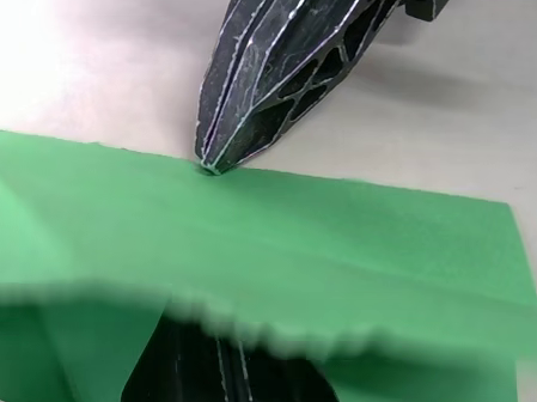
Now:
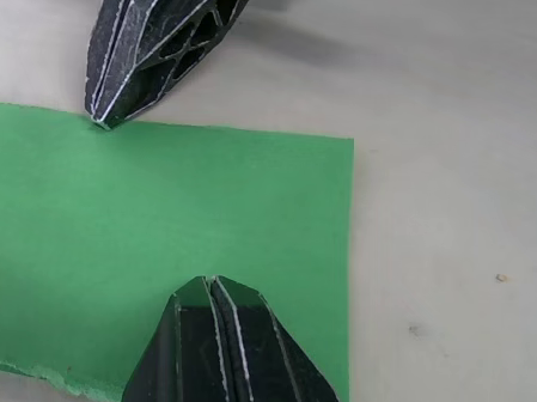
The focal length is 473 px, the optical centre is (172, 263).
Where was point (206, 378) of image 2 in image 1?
on the gripper
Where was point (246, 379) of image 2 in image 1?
on the gripper
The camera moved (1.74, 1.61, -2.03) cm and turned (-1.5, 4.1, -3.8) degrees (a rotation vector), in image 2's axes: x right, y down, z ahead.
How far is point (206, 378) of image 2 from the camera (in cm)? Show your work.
Same point in image 1: it moves with the camera, so can't triangulate
Depth ≈ 6.4 cm
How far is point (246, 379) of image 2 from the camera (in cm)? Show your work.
Same point in image 1: it moves with the camera, so can't triangulate
Depth ≈ 6.4 cm
